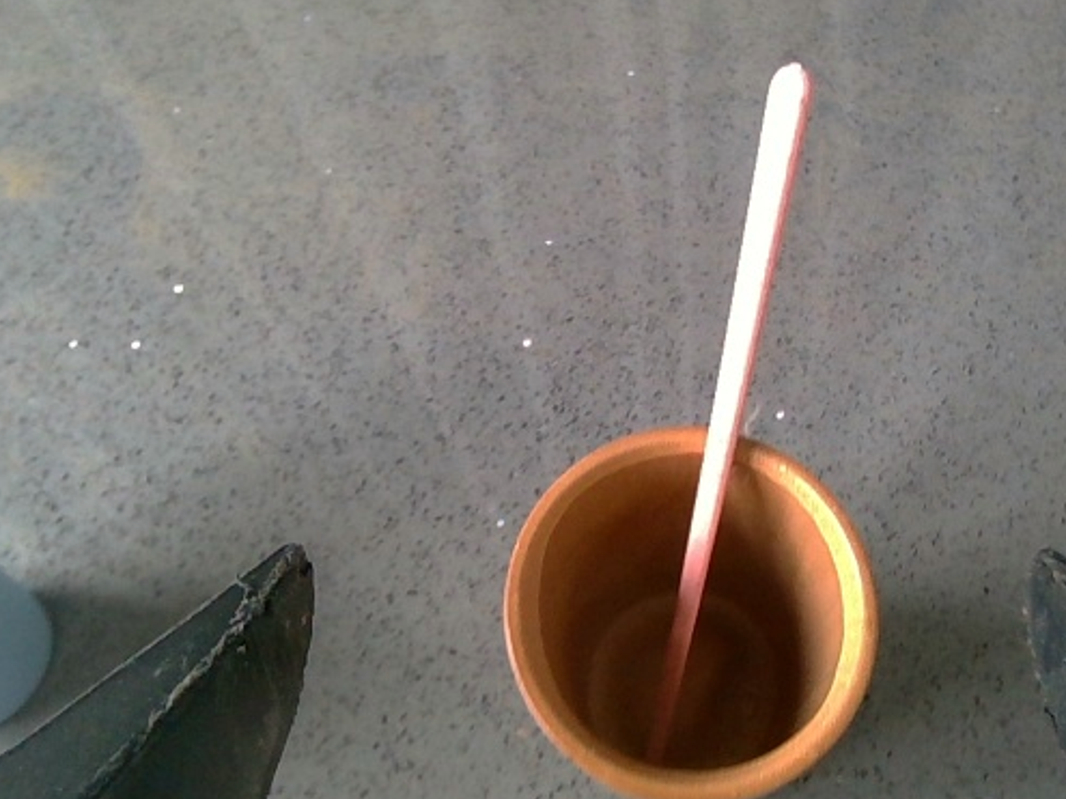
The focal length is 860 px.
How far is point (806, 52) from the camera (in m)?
0.450
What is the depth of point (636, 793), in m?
0.170
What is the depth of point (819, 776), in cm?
28.1
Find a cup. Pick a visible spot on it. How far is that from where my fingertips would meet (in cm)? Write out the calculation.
Where the fingertips would meet: at (663, 572), depth ~ 10.0 cm
Cup: at (604, 543), depth ~ 23.9 cm
Ahead = object depth - fingertip depth = 23.9 - 10.0 = 13.9 cm
Right of the fingertips ~ -0.6 cm
Down from the fingertips ~ 2.3 cm
Distance = sqrt(ahead**2 + right**2 + down**2) = sqrt(13.9**2 + (-0.6)**2 + 2.3**2) = 14.1 cm
